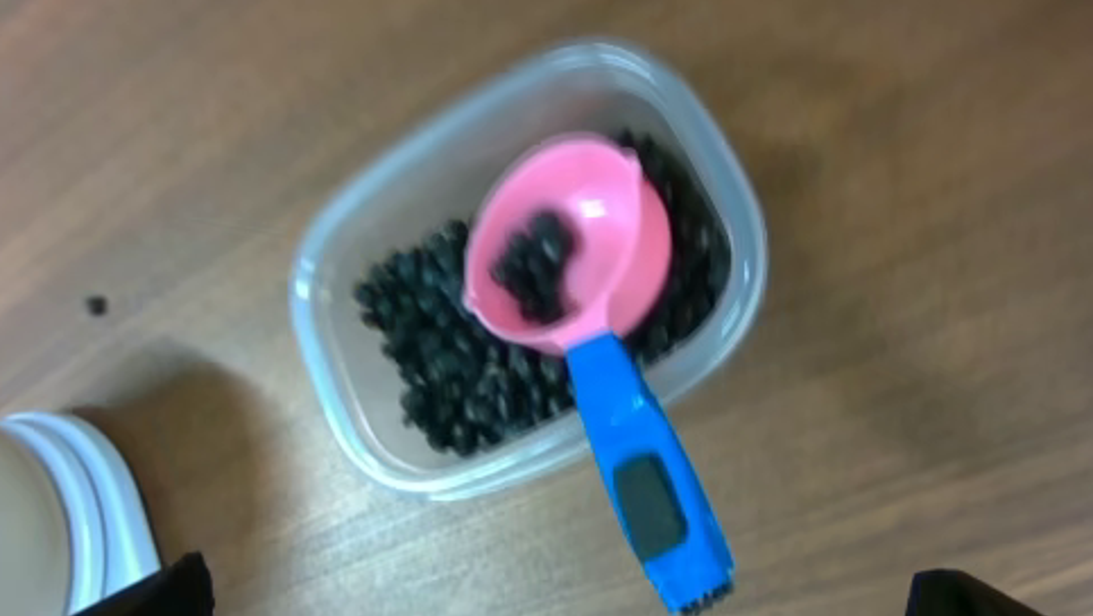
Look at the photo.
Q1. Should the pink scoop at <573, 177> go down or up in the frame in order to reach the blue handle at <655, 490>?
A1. down

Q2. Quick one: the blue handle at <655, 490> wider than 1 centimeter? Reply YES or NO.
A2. YES

